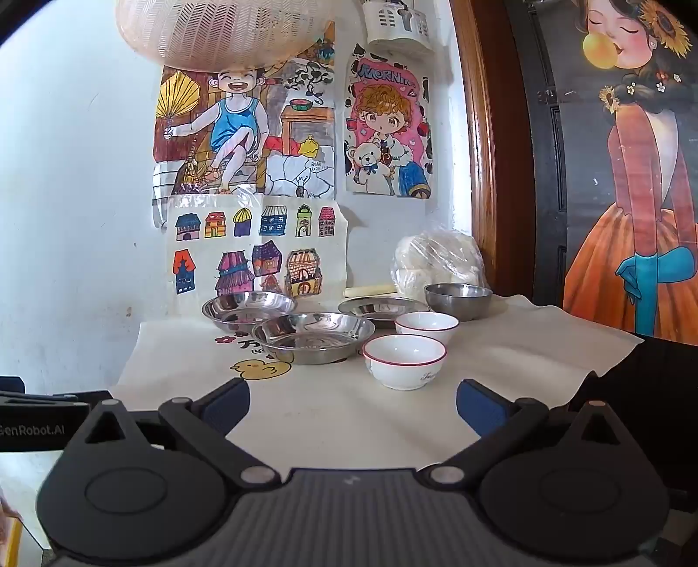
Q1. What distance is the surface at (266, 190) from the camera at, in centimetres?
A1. 59 centimetres

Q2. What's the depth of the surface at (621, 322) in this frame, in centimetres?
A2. 68 centimetres

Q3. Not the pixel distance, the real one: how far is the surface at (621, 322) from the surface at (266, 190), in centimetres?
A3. 97 centimetres

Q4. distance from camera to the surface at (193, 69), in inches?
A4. 18 inches

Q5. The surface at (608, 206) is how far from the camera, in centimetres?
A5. 65 centimetres

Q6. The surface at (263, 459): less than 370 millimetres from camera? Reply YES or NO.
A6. YES

